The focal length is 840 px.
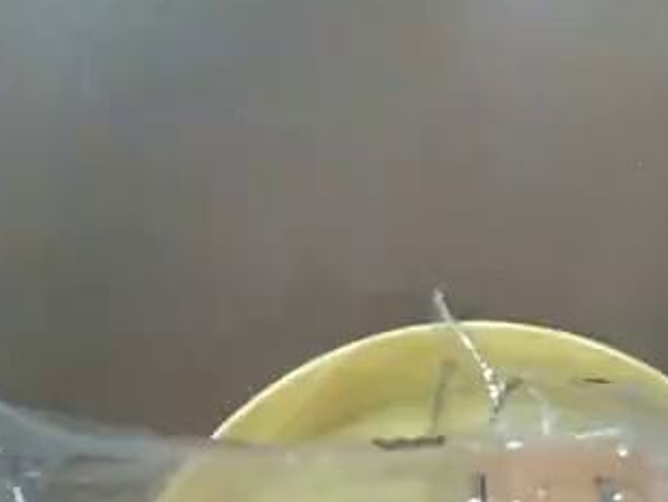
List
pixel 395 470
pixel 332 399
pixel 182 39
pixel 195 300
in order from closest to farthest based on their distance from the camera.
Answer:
pixel 395 470 < pixel 332 399 < pixel 195 300 < pixel 182 39

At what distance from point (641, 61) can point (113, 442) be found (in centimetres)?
19.3

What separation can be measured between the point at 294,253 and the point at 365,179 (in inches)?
1.18

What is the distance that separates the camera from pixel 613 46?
263 mm

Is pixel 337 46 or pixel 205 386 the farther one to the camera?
pixel 337 46

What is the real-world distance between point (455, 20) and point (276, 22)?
0.05m

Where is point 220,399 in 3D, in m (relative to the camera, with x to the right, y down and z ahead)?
(-0.029, 0.038, 0.213)

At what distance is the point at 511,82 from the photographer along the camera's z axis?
0.25 m

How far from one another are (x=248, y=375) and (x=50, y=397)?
0.163ft

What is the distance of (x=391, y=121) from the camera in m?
0.24

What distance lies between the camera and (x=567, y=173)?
0.25m

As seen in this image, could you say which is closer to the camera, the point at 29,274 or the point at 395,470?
the point at 395,470

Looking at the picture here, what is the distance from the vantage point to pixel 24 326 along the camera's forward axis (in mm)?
212

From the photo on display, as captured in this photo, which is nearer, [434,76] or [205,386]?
[205,386]

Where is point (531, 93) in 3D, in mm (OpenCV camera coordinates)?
(59, -46, 254)

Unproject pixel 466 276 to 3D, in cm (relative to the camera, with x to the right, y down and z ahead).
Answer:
(3.7, 0.8, 23.3)

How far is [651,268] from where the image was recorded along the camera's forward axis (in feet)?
0.79

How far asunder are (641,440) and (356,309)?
0.09 metres

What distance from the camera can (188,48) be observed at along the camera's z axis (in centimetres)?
24.3

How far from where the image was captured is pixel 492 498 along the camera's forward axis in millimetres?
141

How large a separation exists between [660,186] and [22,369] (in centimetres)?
18.7

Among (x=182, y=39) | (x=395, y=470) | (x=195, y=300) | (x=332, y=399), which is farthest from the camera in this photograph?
(x=182, y=39)

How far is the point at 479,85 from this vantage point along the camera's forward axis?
25.3cm
